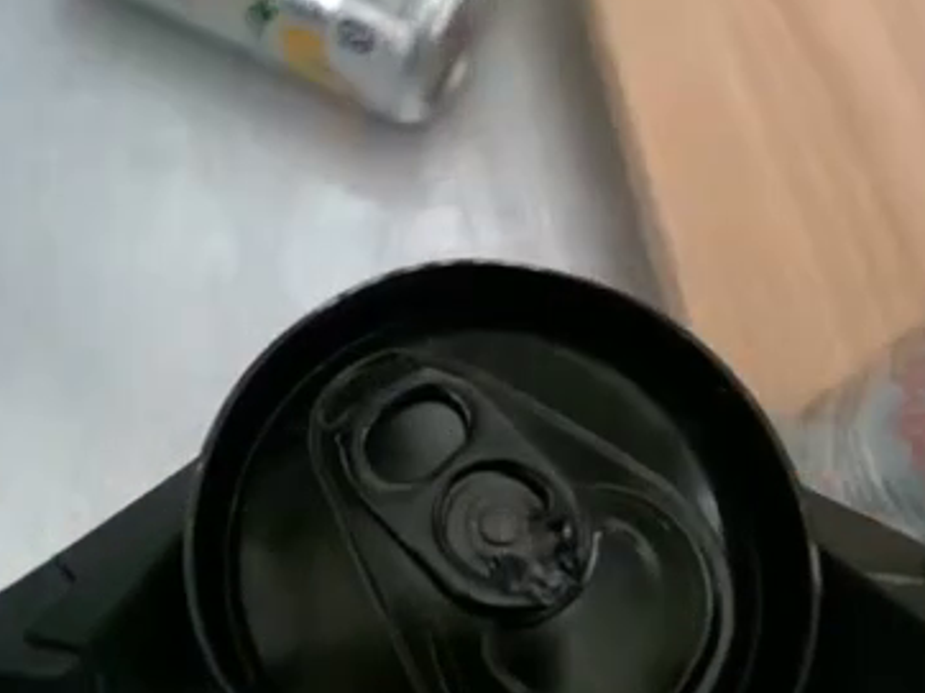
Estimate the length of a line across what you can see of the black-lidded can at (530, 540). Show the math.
Actual span ≈ 5.8 cm
Opposite edges: (187, 540), (808, 540)
Span in the image = 808 − 187 = 621 px
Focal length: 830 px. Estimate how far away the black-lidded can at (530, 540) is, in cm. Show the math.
Distance from the camera = focal length × actual span ÷ span in the image = 830 × 5.8 ÷ 621 = 7.8 cm
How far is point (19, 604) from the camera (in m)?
0.067
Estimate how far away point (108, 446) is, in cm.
24.8
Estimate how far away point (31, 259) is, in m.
0.270
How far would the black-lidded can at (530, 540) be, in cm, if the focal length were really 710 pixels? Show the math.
Distance from the camera = focal length × actual span ÷ span in the image = 710 × 5.8 ÷ 621 = 6.6 cm
